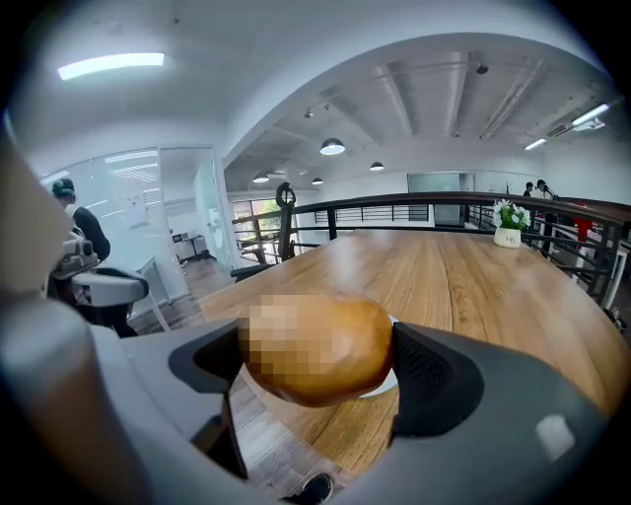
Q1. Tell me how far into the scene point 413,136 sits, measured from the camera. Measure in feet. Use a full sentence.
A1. Along the camera's viewing axis, point 413,136 is 13 feet out.

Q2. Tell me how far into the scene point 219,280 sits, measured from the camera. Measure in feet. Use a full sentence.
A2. Along the camera's viewing axis, point 219,280 is 8 feet out.

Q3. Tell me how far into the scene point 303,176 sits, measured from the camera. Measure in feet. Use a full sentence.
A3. Along the camera's viewing axis, point 303,176 is 20 feet out.

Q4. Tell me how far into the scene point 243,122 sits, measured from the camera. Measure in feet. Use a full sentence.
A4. Along the camera's viewing axis, point 243,122 is 5 feet out.

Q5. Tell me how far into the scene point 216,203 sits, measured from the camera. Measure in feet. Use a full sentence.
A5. Along the camera's viewing axis, point 216,203 is 8 feet out.

